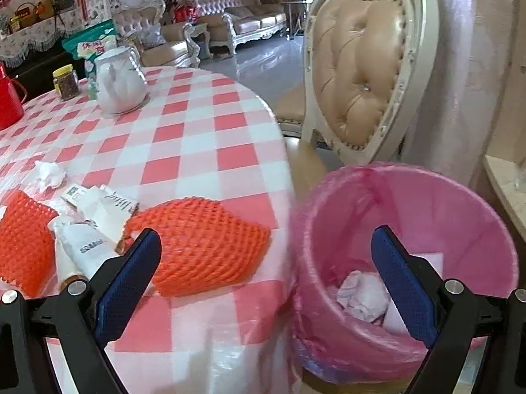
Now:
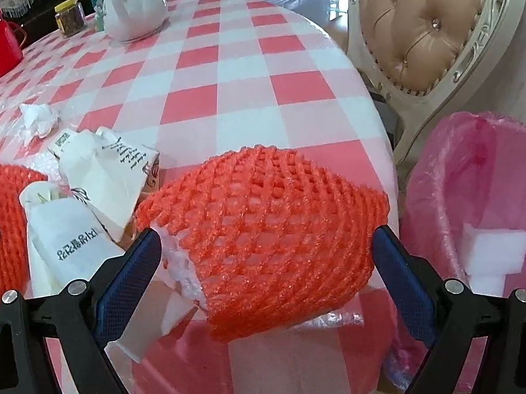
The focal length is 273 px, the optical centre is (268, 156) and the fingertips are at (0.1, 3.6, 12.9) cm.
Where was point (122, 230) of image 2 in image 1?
[116, 244]
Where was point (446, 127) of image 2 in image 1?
[327, 179]
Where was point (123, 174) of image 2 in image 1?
[116, 213]
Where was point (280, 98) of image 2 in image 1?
[220, 166]
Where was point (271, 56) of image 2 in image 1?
[220, 132]
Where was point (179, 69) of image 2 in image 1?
[155, 142]
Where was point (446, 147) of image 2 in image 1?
[324, 194]
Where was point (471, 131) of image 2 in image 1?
[358, 179]
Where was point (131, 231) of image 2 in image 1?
[121, 245]
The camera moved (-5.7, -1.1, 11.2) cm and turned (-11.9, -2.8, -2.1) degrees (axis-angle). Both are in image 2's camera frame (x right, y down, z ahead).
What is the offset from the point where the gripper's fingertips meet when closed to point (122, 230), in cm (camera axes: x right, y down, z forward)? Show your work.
Match in image 1: (116, 244)
Lens distortion: too large to triangulate
Depth by eye ≈ 13.9 cm
Right of the camera ≈ -8.5 cm
Down from the camera ≈ 4.3 cm
Offset = (right, down, depth) − fingertips = (-8.5, 4.3, 13.9) − (0.1, 3.6, 12.9) = (-8.6, 0.7, 1.0) cm
Would the fingertips close on that exact spot? no
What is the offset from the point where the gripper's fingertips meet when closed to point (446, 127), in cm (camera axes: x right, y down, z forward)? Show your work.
Match in image 1: (327, 179)
Lens distortion: too large to triangulate
Depth by eye ≈ 17.8 cm
Right of the camera ≈ 13.8 cm
Down from the camera ≈ -2.3 cm
Offset = (right, down, depth) − fingertips = (13.8, -2.3, 17.8) − (0.1, 3.6, 12.9) = (13.7, -5.9, 4.9) cm
Would the fingertips close on that exact spot? no
